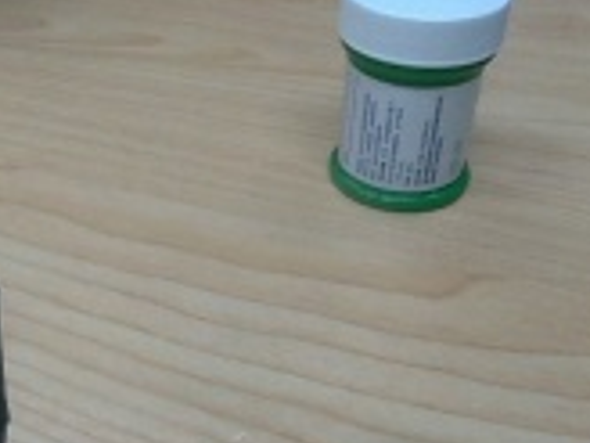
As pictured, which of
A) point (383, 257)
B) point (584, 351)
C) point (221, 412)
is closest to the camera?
point (221, 412)

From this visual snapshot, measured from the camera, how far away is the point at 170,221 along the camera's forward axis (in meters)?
0.21

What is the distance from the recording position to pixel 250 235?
20.4 centimetres

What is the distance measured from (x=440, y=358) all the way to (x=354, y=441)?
0.03 m

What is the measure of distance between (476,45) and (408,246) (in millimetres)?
51

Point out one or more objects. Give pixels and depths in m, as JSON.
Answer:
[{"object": "small jar", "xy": [408, 84], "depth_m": 0.196}]

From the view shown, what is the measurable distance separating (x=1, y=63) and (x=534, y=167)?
0.18m

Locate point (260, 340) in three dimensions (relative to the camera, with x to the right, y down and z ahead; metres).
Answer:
(-0.008, 0.027, 0.174)

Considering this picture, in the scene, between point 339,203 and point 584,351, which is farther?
point 339,203

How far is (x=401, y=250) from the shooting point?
202 millimetres

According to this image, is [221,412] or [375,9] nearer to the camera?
[221,412]

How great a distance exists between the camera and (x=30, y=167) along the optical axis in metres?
0.23

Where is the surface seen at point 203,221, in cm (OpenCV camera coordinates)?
(-2.5, 0.0, 20.8)

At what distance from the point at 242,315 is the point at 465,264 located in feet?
0.19

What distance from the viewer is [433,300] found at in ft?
0.61

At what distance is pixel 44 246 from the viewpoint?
0.645ft

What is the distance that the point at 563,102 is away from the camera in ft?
0.88

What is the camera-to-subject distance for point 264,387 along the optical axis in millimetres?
163
